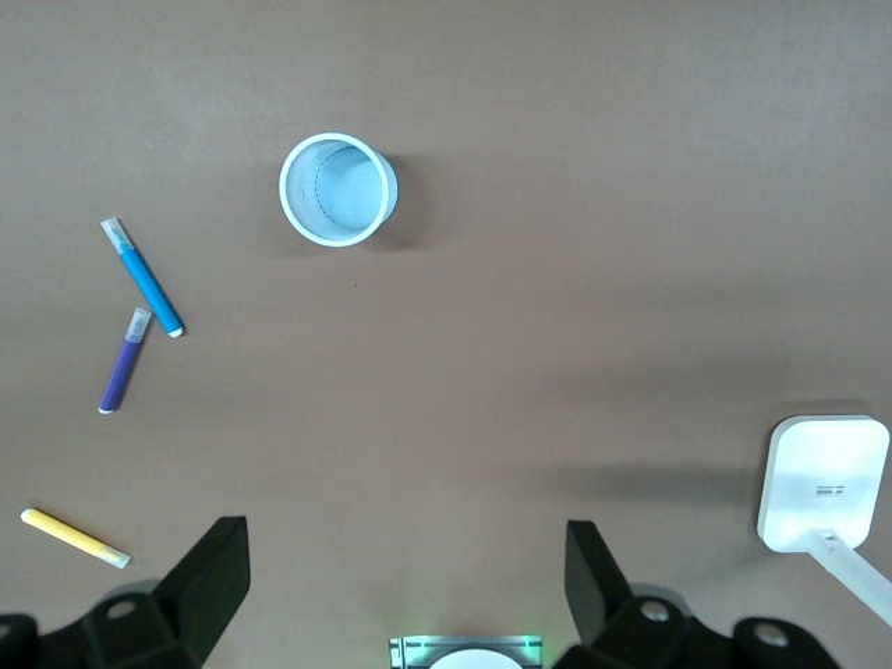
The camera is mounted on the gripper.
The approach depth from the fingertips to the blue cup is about 0.379 meters.
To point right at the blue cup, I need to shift 0.095 meters to the left and 0.167 meters up.
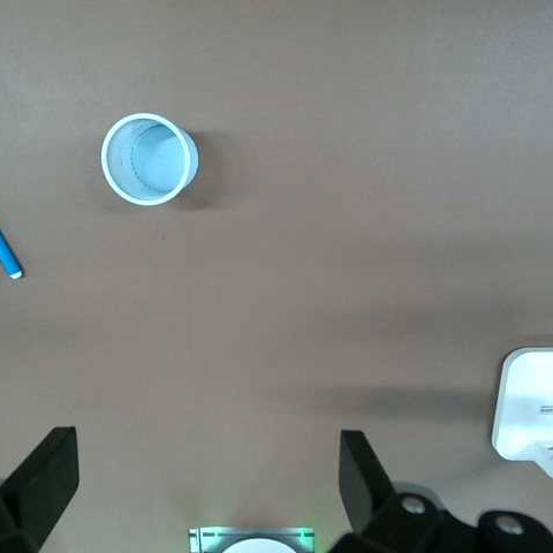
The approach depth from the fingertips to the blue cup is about 0.387 meters.
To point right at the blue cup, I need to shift 0.096 meters to the left and 0.161 meters up.
